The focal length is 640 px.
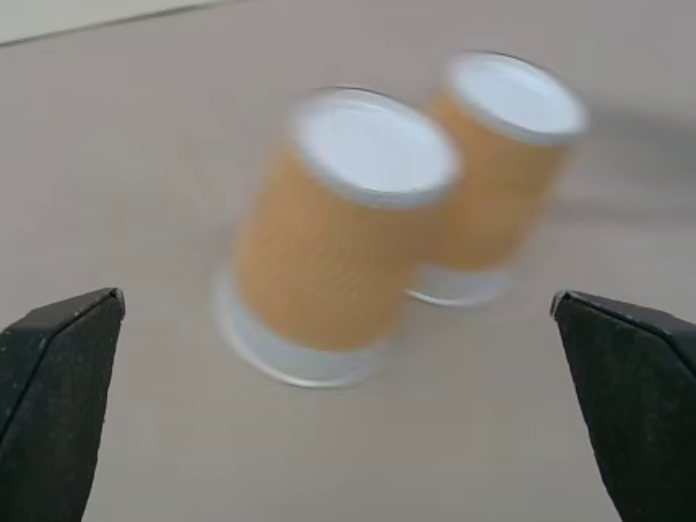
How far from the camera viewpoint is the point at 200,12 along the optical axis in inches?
14.59

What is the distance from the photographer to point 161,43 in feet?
1.111

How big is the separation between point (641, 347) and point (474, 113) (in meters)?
0.154

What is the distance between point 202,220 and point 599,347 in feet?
0.635

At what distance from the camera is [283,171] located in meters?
0.193

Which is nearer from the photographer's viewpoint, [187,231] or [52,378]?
[52,378]

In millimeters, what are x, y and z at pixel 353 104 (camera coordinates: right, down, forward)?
(1, -48, 199)

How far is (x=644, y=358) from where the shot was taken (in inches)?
3.30

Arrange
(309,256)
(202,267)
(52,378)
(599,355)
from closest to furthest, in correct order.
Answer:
(52,378) < (599,355) < (309,256) < (202,267)

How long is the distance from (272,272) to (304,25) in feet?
0.780

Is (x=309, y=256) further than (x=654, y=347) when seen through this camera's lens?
Yes

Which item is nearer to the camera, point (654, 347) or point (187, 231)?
point (654, 347)

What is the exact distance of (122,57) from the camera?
0.320 metres

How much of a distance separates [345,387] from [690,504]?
0.160 metres

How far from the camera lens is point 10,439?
0.200 feet

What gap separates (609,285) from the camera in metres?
0.310

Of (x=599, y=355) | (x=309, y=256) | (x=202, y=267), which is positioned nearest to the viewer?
(x=599, y=355)

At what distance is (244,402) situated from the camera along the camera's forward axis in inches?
8.40

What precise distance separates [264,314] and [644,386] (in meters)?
0.150

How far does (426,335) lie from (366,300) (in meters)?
0.067

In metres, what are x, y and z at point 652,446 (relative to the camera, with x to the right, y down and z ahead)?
(0.037, 0.022, 0.081)

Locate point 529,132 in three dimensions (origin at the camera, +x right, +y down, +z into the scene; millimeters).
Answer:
(60, -43, 224)

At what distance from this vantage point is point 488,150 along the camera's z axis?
0.229m
